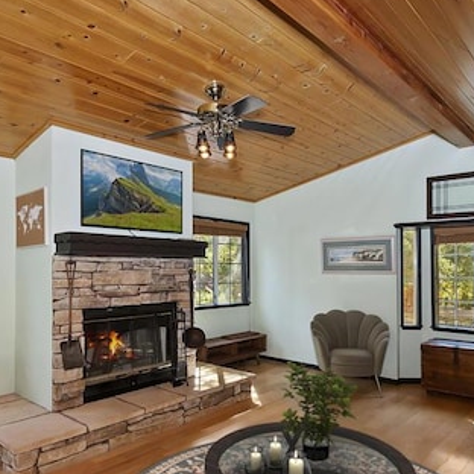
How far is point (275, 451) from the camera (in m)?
2.66
